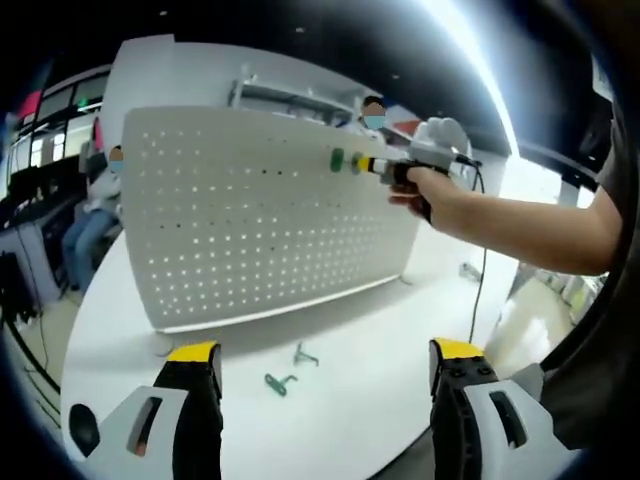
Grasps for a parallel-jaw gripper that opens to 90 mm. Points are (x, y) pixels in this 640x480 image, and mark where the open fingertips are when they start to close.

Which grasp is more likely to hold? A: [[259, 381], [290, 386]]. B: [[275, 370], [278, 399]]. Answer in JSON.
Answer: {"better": "A", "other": "slips"}

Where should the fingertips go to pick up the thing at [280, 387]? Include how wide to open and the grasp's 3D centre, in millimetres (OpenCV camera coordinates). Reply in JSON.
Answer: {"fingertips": [[268, 392], [284, 378]], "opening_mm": 37, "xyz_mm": [-69, 212, 264]}

